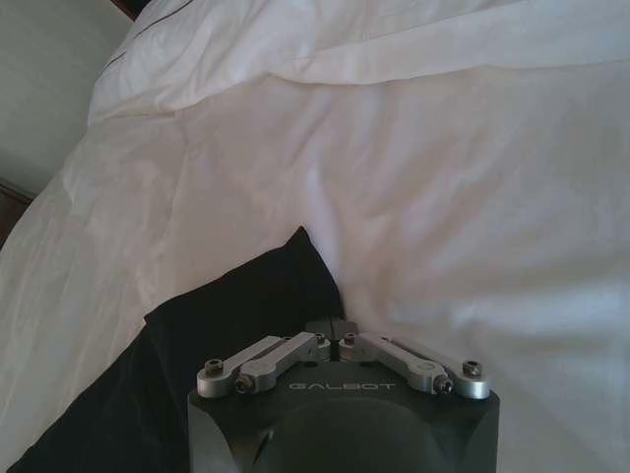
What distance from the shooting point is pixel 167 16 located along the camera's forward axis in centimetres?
64.3

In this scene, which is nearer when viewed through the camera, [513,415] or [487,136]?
[513,415]

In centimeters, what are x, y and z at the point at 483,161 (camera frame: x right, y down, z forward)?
(9.0, -4.1, 20.0)

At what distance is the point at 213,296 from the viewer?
0.27 meters

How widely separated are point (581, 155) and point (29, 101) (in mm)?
3512

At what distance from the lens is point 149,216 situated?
0.47 metres

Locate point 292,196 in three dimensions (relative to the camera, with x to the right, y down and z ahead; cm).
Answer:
(-1.3, -3.3, 29.2)

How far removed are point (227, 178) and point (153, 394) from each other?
0.630 ft

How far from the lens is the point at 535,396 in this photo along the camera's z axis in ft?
0.47

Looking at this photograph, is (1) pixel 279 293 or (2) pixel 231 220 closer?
(1) pixel 279 293

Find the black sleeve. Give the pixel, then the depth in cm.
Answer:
(226, 335), 24.8 cm

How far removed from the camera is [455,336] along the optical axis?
6.82 inches

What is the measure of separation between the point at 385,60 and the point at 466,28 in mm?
67

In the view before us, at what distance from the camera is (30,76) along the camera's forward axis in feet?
9.00

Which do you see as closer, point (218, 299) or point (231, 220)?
point (218, 299)

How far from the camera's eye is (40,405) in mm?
412

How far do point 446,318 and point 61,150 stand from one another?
346.4cm

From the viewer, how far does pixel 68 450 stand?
12.43 inches
